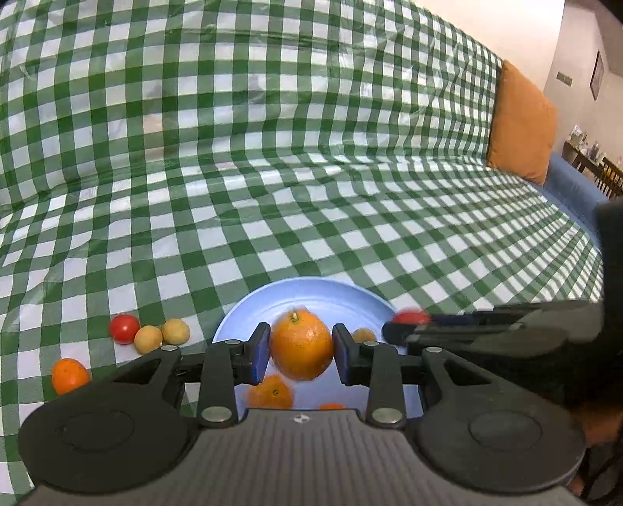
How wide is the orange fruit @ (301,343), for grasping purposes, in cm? 3.4 cm
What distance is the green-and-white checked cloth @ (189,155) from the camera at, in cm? 46.8 cm
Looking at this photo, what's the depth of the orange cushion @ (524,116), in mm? 770 mm
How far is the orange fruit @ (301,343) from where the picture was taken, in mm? 132 mm
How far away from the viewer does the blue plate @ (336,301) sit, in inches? 12.2 in
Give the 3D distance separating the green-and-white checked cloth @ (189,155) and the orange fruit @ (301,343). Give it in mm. 454 mm
